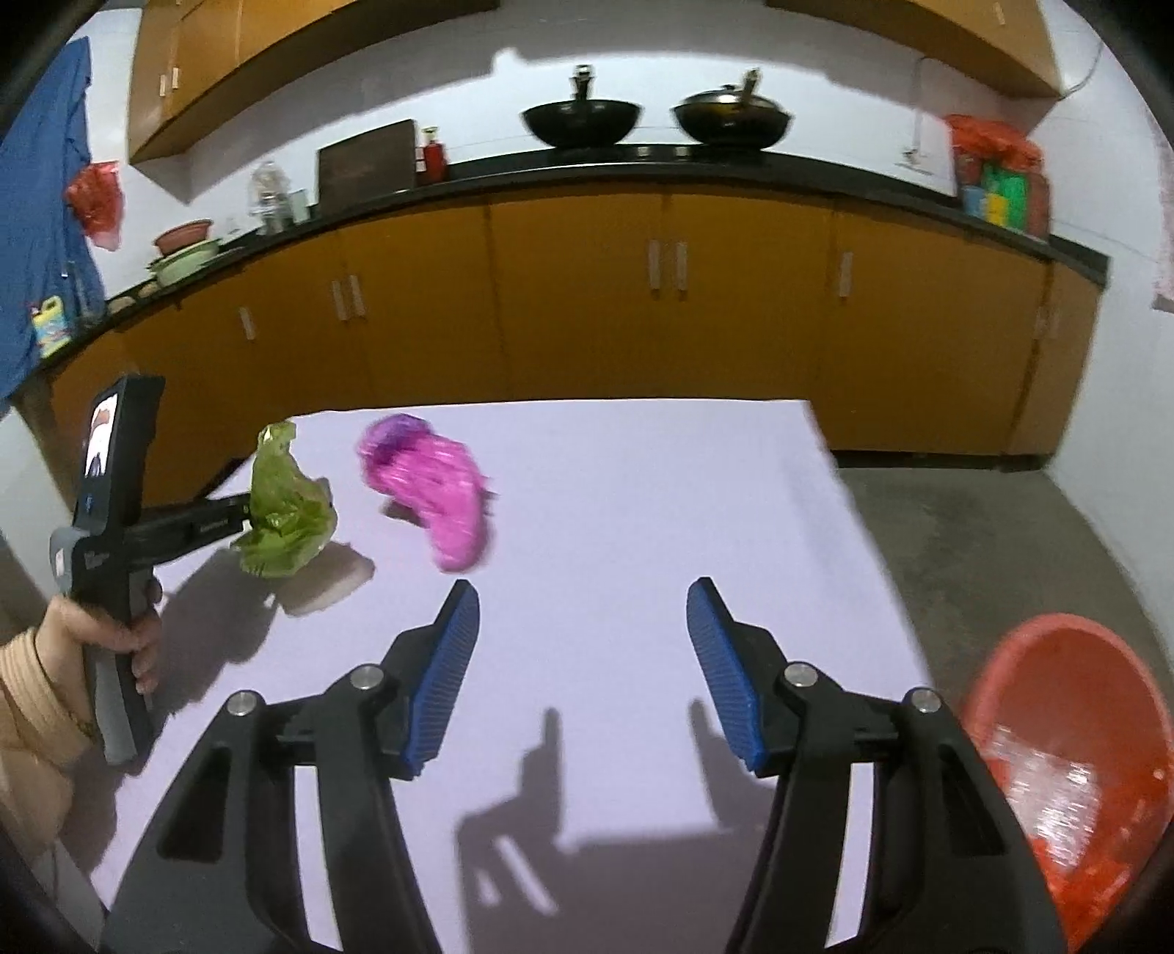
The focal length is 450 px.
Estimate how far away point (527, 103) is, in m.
1.07
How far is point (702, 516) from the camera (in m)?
0.29
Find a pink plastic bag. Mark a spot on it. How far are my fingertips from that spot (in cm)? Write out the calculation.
Where the fingertips would meet: pixel (588, 602), depth ≈ 12.9 cm
Pink plastic bag: pixel (425, 472), depth ≈ 26.9 cm
Ahead = object depth − fingertip depth = 26.9 − 12.9 = 14.0 cm
Right of the fingertips ≈ -10.0 cm
Down from the fingertips ≈ -4.1 cm
Straight-line distance = √(ahead² + right² + down²) = √(14.0² + (-10.0)² + (-4.1)²) = 17.7 cm
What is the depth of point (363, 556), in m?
0.28
